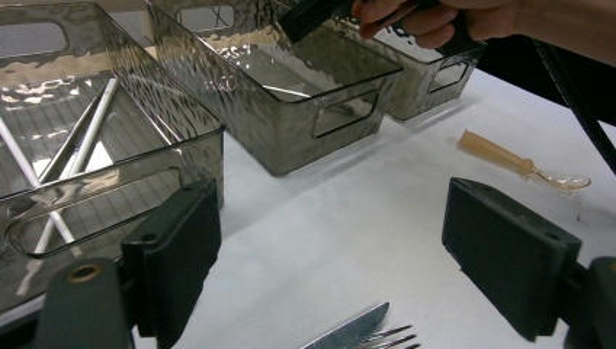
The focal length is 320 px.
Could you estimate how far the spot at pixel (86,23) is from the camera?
Depth: 33 cm.

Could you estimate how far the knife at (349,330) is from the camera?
Depth: 19 cm.

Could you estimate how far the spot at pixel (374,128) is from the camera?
Depth: 35 cm.

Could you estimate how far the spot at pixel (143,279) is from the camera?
Depth: 6 cm.

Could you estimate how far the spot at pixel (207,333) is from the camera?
Depth: 18 cm.

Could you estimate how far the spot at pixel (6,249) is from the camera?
Depth: 15 cm.

